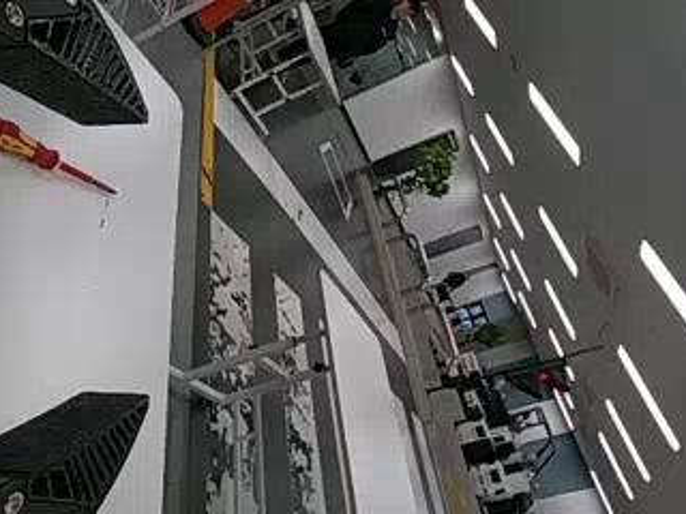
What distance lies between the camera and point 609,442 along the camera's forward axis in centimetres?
793.3

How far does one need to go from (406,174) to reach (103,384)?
29.079ft

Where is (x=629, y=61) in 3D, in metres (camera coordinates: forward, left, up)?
(3.631, -2.179, 1.501)

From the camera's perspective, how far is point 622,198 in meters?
4.431

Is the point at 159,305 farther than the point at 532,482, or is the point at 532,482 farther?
the point at 532,482

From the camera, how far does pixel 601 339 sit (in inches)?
260.71

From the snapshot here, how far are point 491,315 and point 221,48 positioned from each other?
27.971ft

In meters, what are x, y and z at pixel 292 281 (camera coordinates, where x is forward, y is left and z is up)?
(3.409, 0.374, -0.180)

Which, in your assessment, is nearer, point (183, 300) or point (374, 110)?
point (183, 300)

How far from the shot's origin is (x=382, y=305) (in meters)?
6.371

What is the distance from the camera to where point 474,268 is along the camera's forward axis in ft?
34.083

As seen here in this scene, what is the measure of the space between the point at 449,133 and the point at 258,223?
7.032m

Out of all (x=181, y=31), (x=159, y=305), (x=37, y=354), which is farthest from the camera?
(x=181, y=31)

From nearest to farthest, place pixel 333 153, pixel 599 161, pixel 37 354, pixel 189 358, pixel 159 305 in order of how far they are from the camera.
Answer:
pixel 37 354
pixel 159 305
pixel 189 358
pixel 599 161
pixel 333 153

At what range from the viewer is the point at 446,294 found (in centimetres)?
1037.5

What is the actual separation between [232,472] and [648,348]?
480.3 cm

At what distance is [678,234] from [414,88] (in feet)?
19.853

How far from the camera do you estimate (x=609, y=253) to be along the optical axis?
518.5cm

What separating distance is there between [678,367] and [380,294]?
3.382 metres

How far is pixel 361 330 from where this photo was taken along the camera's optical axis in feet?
5.427

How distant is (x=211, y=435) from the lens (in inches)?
72.68

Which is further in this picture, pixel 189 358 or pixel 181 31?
pixel 181 31

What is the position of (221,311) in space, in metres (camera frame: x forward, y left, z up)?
(2.285, 0.603, -0.271)
